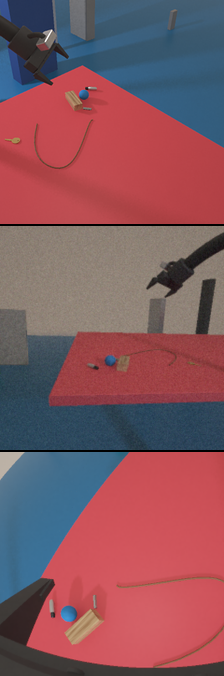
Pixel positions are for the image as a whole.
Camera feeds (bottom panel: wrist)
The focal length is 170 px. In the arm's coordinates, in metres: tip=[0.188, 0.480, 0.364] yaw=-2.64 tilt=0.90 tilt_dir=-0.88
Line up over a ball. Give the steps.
Ball: at (68, 613)
Where the gripper would land if lowered straight down: (169, 610)
Error right in the picture ≈ -0.217 m
Error up in the picture ≈ -0.022 m
Picture right, in the arm's axes = (cos(yaw), sin(yaw)) = (cos(-2.64), sin(-2.64)) = (-0.877, -0.481)
Picture up, in the arm's axes = (-sin(yaw), cos(yaw)) = (0.481, -0.877)
Move = error right × picture right + error up × picture up = -0.217 × (-0.877, -0.481) + (-0.022) × (0.481, -0.877) = (0.180, 0.124) m
Target = tip + move = (0.188, 0.480) + (0.180, 0.124) = (0.368, 0.604) m
Length of the move = √(0.180² + 0.124²) = 0.219 m
Lined up already (within 0.02 m)? 0.219 ≥ 0.02, so no
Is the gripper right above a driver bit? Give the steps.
Driver bit: at (94, 601)
Where the gripper would land if lowered straight down: (169, 610)
Error right in the picture ≈ -0.169 m
Error up in the picture ≈ 0.015 m
Picture right, in the arm's axes = (cos(yaw), sin(yaw)) = (cos(-2.64), sin(-2.64)) = (-0.877, -0.481)
Picture up, in the arm's axes = (-sin(yaw), cos(yaw)) = (0.481, -0.877)
Move = error right × picture right + error up × picture up = -0.169 × (-0.877, -0.481) + 0.015 × (0.481, -0.877) = (0.155, 0.068) m
Target = tip + move = (0.188, 0.480) + (0.155, 0.068) = (0.343, 0.548) m
Length of the move = √(0.155² + 0.068²) = 0.169 m
Lined up (within 0.02 m)? 0.169 ≥ 0.02, so no
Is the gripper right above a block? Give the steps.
Block: at (83, 627)
Where the gripper would land if lowered straight down: (169, 610)
Error right in the picture ≈ -0.180 m
Error up in the picture ≈ -0.047 m
Picture right, in the arm's axes = (cos(yaw), sin(yaw)) = (cos(-2.64), sin(-2.64)) = (-0.877, -0.481)
Picture up, in the arm's axes = (-sin(yaw), cos(yaw)) = (0.481, -0.877)
Move = error right × picture right + error up × picture up = -0.180 × (-0.877, -0.481) + (-0.047) × (0.481, -0.877) = (0.135, 0.128) m
Target = tip + move = (0.188, 0.480) + (0.135, 0.128) = (0.323, 0.608) m
Length of the move = √(0.135² + 0.128²) = 0.186 m
Lined up (within 0.02 m)? 0.186 ≥ 0.02, so no
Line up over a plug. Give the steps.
Plug: at (52, 608)
Where the gripper would land if lowered straight down: (169, 610)
Error right in the picture ≈ -0.290 m
Error up in the picture ≈ -0.018 m
Picture right, in the arm's axes = (cos(yaw), sin(yaw)) = (cos(-2.64), sin(-2.64)) = (-0.877, -0.481)
Picture up, in the arm's axes = (-sin(yaw), cos(yaw)) = (0.481, -0.877)
Move = error right × picture right + error up × picture up = -0.290 × (-0.877, -0.481) + (-0.018) × (0.481, -0.877) = (0.246, 0.155) m
Target = tip + move = (0.188, 0.480) + (0.246, 0.155) = (0.434, 0.635) m
Length of the move = √(0.246² + 0.155²) = 0.291 m
Lined up already (within 0.02 m)? 0.291 ≥ 0.02, so no
